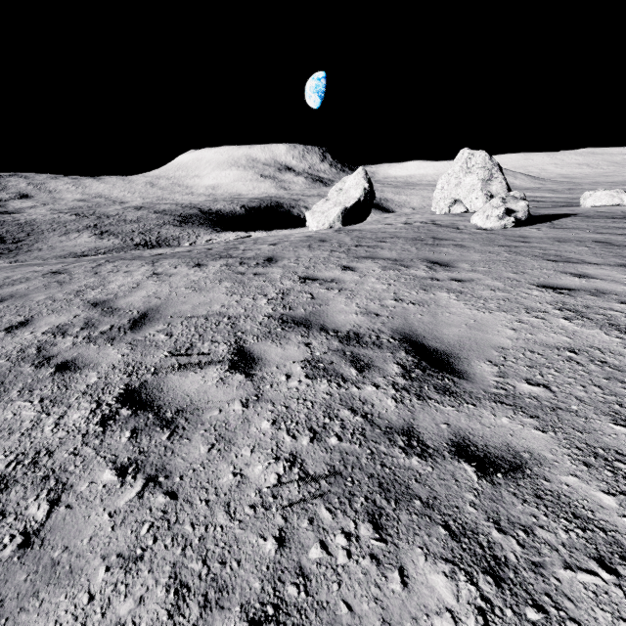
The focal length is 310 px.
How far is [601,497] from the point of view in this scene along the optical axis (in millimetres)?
1711

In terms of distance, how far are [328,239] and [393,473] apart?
436 inches

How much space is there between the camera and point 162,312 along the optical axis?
5.06 m

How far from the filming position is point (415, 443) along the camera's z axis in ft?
7.06

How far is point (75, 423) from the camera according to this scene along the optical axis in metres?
2.56

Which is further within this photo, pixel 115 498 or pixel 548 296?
pixel 548 296

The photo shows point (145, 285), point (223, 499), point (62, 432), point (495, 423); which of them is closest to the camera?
point (223, 499)

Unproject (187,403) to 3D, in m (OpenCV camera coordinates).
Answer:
(-1.09, 0.79, 2.72)

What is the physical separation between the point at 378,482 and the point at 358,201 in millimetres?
31018

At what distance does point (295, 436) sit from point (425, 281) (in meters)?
4.24

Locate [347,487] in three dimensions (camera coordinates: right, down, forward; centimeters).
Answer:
(21, 104, 186)

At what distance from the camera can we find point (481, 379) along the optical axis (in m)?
2.80

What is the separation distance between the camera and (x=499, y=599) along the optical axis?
51.9 inches

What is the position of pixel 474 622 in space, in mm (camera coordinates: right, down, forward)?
(648, 1239, 1253)

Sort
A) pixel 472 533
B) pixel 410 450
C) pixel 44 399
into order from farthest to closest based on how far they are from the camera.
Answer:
pixel 44 399, pixel 410 450, pixel 472 533

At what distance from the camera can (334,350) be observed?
11.4 ft

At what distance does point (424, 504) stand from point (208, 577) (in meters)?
1.15

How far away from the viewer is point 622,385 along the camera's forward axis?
2584 millimetres

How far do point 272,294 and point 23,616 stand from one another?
4525mm

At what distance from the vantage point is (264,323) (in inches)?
172

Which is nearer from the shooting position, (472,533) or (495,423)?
(472,533)

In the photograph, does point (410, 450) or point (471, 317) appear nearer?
point (410, 450)

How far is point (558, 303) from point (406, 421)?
11.1 feet
